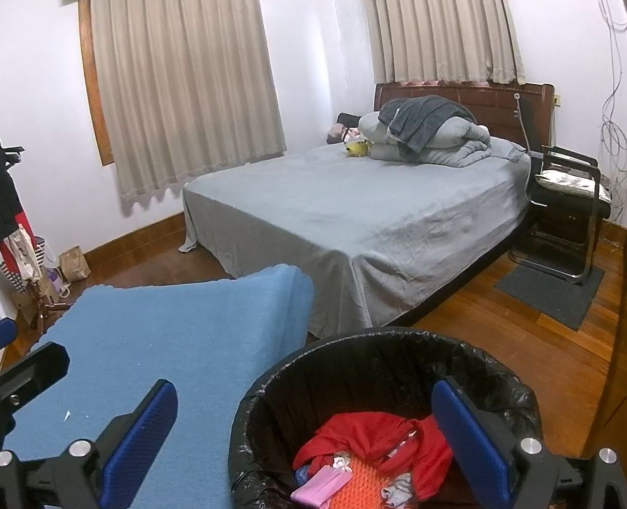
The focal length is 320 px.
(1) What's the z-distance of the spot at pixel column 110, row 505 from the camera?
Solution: 4.9 centimetres
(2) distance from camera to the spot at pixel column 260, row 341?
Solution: 48.4 centimetres
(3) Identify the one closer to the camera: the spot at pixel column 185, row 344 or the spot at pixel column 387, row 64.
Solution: the spot at pixel column 185, row 344
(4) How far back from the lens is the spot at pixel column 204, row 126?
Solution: 247.9 centimetres
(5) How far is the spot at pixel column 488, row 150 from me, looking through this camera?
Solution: 176.4 centimetres
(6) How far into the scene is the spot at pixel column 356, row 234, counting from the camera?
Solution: 92.8 centimetres
